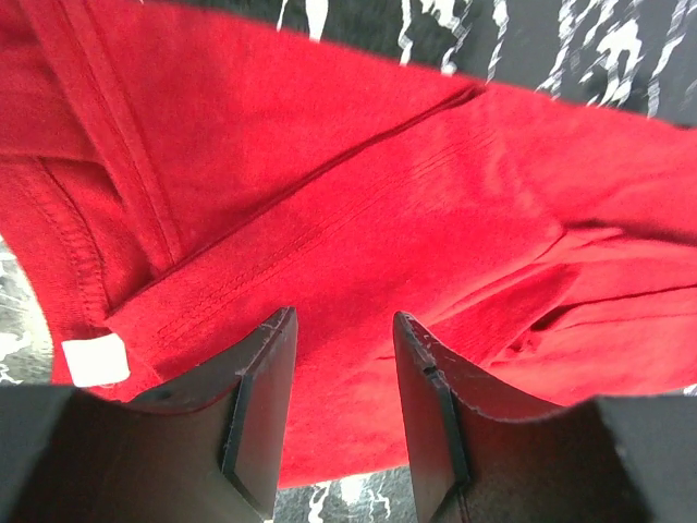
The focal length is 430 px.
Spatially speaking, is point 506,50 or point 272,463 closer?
point 272,463

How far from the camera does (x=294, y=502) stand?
27.0 cm

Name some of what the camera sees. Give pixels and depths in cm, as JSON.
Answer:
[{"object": "white label", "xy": [94, 360], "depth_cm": 17.0}]

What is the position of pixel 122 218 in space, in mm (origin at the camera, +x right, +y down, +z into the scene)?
(-85, -18, 158)

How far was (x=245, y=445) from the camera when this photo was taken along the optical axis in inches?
3.21

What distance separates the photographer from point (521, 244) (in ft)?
0.746

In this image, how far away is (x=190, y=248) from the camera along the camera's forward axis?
0.170 metres

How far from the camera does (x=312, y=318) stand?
0.187 meters

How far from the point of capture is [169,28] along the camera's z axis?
138mm

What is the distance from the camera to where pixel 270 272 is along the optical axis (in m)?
0.180

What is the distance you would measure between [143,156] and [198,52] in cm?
4.1

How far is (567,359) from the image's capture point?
0.334 meters

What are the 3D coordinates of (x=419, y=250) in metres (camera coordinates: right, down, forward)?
(0.034, -0.008, 0.207)

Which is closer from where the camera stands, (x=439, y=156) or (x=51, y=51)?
(x=51, y=51)

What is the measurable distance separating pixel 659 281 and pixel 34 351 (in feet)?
1.389

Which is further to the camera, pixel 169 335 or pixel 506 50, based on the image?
pixel 506 50

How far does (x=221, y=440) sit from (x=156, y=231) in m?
0.116

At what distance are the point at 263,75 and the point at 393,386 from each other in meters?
0.185
